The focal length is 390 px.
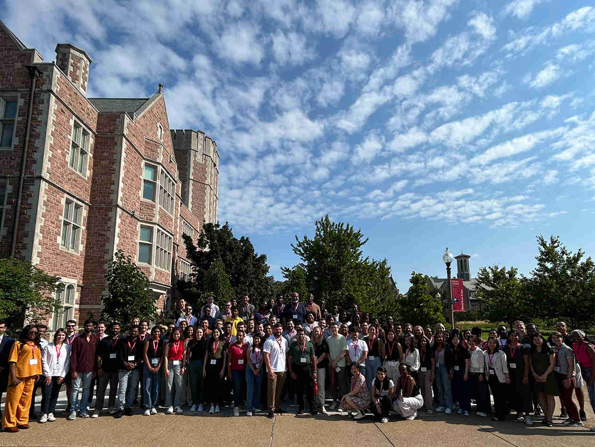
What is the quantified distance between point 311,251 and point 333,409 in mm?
16374

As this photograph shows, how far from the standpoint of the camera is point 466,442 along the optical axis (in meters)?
6.07

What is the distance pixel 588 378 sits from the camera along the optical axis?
734cm

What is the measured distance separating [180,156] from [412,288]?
78.4ft

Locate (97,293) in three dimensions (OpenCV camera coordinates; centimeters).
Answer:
(-741, 257, 1455)

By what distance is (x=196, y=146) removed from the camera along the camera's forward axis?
1382 inches

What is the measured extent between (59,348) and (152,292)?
11118mm

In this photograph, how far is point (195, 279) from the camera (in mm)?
22875

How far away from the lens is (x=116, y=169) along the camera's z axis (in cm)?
1555

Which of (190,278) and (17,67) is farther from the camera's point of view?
(190,278)

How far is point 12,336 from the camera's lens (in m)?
9.38

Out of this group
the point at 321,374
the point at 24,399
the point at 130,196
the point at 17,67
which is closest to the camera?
the point at 24,399

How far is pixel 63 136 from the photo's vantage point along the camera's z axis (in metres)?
13.3

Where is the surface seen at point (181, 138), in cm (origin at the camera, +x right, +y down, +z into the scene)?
(-1027, -751, 3494)

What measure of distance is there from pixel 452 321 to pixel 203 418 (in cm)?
916

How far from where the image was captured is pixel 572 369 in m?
7.12

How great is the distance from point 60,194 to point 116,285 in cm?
387

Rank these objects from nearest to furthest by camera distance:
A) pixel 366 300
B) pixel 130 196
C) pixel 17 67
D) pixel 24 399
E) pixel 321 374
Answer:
1. pixel 24 399
2. pixel 321 374
3. pixel 17 67
4. pixel 130 196
5. pixel 366 300

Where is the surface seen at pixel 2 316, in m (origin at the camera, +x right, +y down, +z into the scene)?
(-6.65, 2.09, 8.87)

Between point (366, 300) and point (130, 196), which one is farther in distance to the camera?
point (366, 300)

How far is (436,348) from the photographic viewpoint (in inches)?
327

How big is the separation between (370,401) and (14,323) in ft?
30.2

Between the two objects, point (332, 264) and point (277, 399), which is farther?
point (332, 264)
